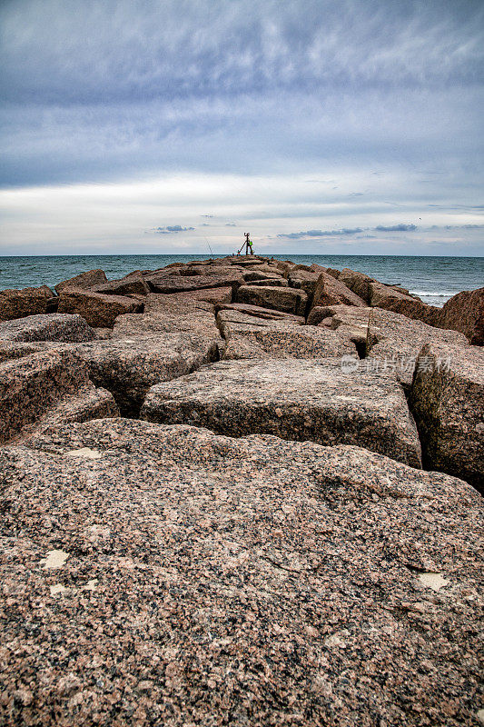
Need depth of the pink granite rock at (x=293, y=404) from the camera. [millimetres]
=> The pink granite rock at (x=293, y=404) sits 3138mm from the camera.
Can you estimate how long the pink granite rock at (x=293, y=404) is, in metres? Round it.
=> The real-world length of the pink granite rock at (x=293, y=404) comes to approximately 1.75m.
